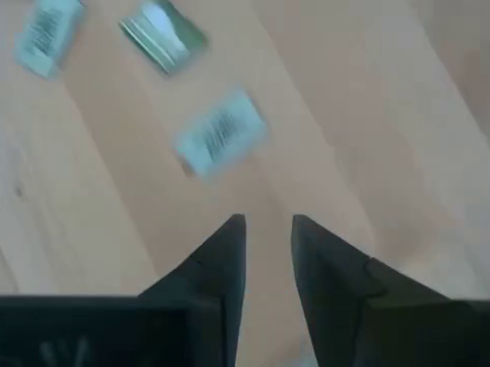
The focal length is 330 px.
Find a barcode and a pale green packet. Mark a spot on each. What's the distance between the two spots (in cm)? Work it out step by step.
Barcode: at (225, 128), depth ≈ 22.4 cm
Pale green packet: at (49, 29), depth ≈ 23.5 cm
Gap in the image plane ≈ 14.6 cm
Depth gap = 23.5 − 22.4 = 1.1 cm
Straight-line distance = √(gap in the image plane² + depth gap²) = √(14.6² + 1.1²) = 14.6 cm
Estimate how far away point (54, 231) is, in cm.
22.6
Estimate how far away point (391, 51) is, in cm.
22.1
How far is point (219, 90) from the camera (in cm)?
22.6
